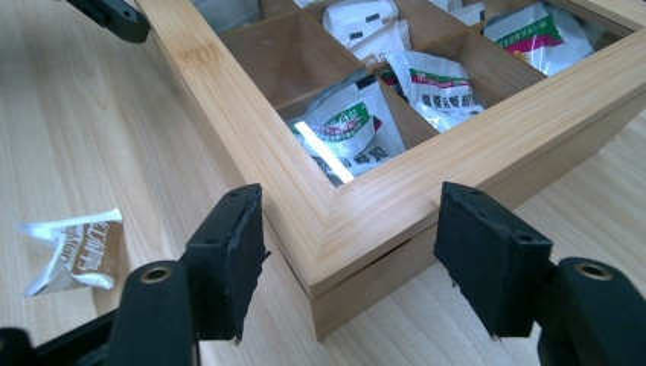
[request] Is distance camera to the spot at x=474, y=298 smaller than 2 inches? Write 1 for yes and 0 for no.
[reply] 0
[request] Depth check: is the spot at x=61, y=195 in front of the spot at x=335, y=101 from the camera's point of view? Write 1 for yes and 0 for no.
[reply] 0
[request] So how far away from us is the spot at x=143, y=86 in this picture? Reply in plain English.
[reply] Its depth is about 10.9 inches.
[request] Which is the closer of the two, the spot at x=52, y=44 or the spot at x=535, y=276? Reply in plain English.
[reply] That's the spot at x=535, y=276.
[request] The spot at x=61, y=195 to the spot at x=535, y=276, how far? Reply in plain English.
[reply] It's about 10.3 inches.
